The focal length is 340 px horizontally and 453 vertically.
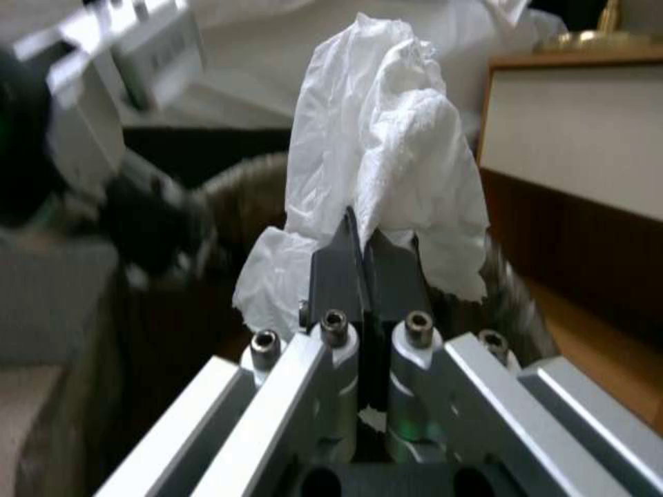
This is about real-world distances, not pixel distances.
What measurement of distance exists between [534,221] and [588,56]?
0.33 metres

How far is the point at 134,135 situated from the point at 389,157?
508 mm

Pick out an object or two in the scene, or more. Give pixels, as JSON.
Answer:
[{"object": "crumpled white tissue", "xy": [390, 138]}]

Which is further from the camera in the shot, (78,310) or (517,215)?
(517,215)

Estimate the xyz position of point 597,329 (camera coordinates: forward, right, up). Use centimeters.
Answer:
(63.0, 49.7, -11.2)

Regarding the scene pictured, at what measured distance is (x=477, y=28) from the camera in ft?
2.01

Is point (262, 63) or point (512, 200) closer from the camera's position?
point (262, 63)

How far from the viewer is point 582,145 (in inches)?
19.73

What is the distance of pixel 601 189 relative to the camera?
482 mm

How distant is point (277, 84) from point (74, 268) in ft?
1.26

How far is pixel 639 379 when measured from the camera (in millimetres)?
515

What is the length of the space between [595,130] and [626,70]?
0.212 feet

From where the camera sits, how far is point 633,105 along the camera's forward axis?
437 mm

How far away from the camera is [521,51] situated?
63.8 centimetres

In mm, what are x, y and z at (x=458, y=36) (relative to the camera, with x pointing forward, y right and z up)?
(605, 226, 290)

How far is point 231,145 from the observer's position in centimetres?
55.1

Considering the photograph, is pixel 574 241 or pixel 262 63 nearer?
pixel 262 63

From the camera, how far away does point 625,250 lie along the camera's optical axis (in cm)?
70.0
